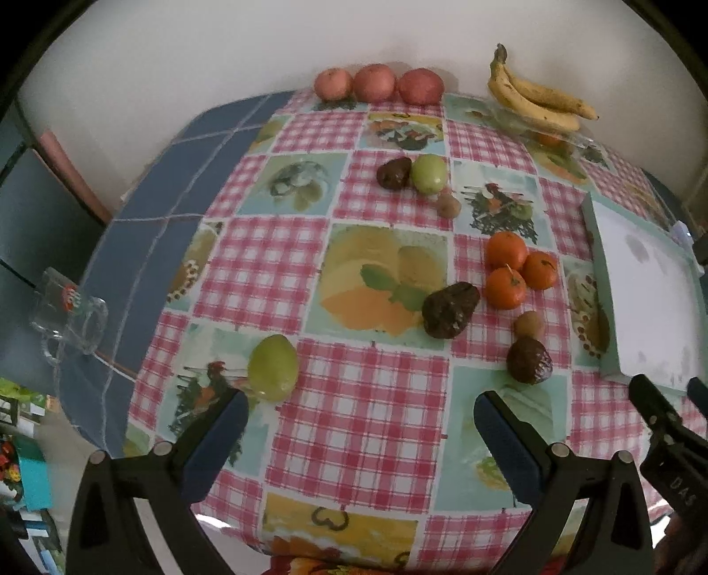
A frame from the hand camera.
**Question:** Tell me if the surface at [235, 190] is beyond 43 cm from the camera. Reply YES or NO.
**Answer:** NO

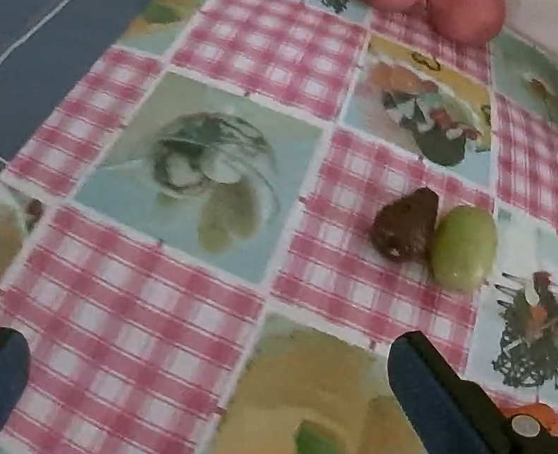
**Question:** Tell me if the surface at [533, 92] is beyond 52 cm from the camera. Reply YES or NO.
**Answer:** NO

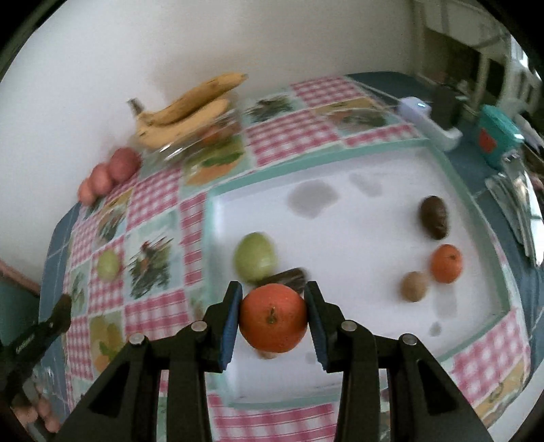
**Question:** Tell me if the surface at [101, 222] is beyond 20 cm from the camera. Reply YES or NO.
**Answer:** YES

